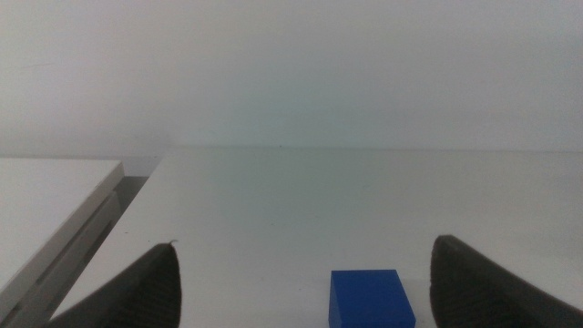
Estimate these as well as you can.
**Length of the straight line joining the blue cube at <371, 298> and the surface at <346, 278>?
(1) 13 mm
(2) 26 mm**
2

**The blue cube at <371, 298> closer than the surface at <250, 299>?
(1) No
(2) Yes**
2

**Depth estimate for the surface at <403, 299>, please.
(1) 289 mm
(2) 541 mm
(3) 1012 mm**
1

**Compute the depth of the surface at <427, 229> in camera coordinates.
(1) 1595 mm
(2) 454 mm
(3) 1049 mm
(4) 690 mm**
2

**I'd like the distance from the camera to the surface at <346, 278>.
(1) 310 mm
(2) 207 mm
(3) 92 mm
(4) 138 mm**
1

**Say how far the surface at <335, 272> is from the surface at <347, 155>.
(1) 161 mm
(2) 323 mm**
2

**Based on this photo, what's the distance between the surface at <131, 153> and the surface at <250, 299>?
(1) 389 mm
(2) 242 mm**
1

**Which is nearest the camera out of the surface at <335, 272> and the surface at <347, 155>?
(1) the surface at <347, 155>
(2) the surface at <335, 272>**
2

